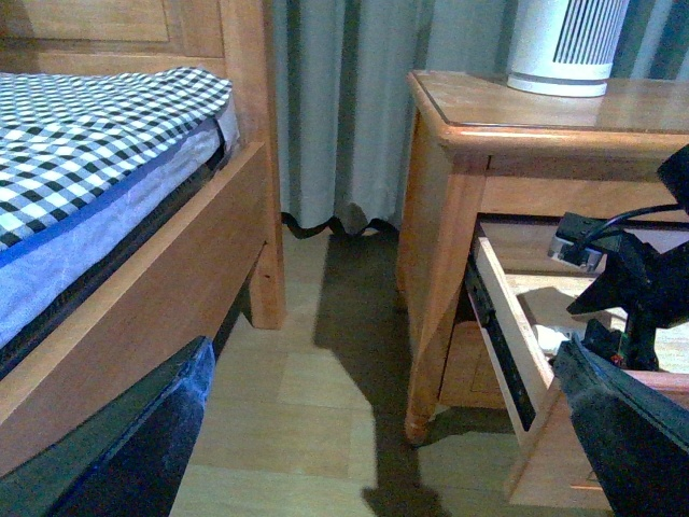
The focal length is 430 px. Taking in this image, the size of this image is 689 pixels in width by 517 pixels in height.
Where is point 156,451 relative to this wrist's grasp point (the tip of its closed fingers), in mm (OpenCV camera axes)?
(-43, 13, -24)

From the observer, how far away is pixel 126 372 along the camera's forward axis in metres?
0.309

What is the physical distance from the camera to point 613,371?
8.6 centimetres

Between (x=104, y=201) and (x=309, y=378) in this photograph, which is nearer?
(x=104, y=201)

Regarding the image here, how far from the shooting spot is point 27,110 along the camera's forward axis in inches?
15.68

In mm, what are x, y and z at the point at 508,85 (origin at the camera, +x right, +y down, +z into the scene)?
(234, -255, 608)

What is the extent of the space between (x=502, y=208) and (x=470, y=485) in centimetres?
39.0

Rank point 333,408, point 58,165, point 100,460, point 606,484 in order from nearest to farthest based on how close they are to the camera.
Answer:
point 100,460
point 606,484
point 58,165
point 333,408

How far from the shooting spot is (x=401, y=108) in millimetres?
976

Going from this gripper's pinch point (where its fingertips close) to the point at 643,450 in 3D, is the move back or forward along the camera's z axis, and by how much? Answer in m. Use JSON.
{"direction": "back", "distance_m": 0.026}

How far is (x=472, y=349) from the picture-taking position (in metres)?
0.550

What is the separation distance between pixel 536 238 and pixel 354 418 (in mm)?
396

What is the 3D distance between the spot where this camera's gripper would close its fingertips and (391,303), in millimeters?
866

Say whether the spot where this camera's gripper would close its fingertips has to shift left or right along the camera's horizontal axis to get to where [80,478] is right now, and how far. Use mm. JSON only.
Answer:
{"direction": "left", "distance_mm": 46}

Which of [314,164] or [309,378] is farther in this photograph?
[314,164]

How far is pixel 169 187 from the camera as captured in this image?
413mm

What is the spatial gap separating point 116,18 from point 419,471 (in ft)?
2.473

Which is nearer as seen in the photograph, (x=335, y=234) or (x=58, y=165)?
(x=58, y=165)

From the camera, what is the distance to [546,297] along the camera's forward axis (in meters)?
0.459

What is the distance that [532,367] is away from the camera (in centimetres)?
28.3

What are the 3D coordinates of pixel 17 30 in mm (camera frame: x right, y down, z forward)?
(-462, -331, 604)

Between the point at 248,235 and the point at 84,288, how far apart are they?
301 millimetres

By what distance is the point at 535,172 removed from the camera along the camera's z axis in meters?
0.412

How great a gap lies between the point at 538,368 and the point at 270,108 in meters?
0.534

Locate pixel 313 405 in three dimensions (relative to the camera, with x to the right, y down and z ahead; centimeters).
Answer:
(-4.9, 22.9, 69.9)

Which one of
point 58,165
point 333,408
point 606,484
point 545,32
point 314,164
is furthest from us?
point 314,164

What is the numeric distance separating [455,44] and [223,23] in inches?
19.31
